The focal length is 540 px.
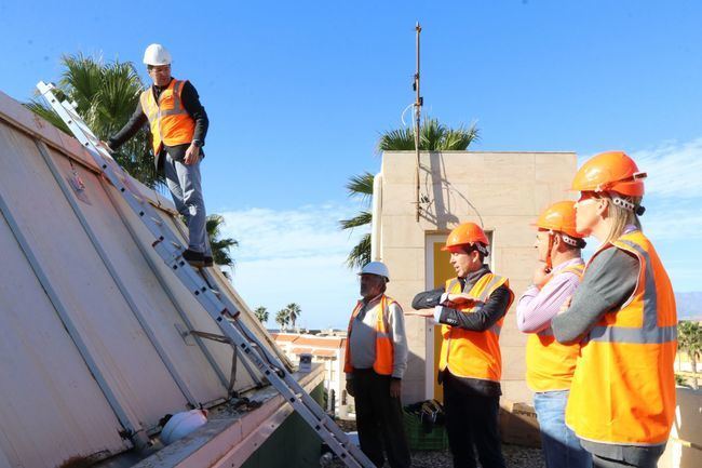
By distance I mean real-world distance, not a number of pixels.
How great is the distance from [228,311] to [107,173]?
131cm

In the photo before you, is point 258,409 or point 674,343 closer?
point 674,343

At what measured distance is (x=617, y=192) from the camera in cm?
219

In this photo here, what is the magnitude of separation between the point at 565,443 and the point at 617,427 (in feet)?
2.52

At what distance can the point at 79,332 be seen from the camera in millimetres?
2430

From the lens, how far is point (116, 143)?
4.40 meters

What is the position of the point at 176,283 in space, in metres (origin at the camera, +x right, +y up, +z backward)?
(-1.30, -0.37, -4.04)

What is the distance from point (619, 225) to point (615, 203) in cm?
9

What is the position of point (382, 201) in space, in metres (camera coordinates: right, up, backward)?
(0.50, 0.51, -8.55)

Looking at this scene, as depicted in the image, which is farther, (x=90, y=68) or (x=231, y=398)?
(x=90, y=68)

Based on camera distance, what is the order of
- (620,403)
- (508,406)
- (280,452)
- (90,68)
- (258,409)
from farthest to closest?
(90,68)
(508,406)
(280,452)
(258,409)
(620,403)

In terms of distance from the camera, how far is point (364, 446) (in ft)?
16.5

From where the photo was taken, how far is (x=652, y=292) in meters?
1.98

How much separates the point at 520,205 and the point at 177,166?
5.97 meters

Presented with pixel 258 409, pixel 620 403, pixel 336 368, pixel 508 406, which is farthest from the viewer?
pixel 336 368

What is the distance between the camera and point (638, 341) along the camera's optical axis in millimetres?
1974

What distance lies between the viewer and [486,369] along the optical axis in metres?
3.86

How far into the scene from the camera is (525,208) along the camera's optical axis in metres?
8.52

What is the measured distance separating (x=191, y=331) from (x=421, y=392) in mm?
5130

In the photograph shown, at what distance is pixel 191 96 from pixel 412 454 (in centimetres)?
526

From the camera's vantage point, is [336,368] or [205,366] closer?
[205,366]

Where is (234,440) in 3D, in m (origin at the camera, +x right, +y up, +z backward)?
(-0.55, -0.98, -2.58)

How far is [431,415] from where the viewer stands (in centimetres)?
711
